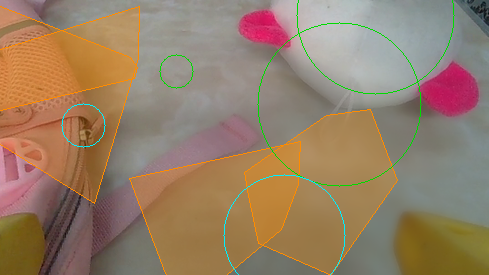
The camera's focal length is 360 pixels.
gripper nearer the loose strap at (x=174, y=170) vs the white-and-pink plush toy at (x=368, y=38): The loose strap
